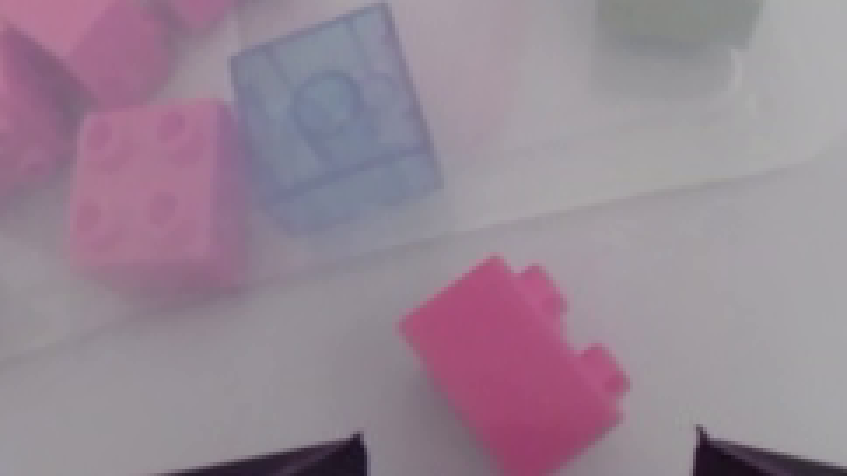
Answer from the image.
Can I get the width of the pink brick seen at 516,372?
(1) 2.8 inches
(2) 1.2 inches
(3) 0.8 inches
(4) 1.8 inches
3
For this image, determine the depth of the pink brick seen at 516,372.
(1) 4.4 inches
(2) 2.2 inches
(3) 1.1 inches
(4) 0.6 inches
1
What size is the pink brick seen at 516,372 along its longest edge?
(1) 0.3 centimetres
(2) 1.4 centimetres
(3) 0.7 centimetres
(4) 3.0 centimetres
4
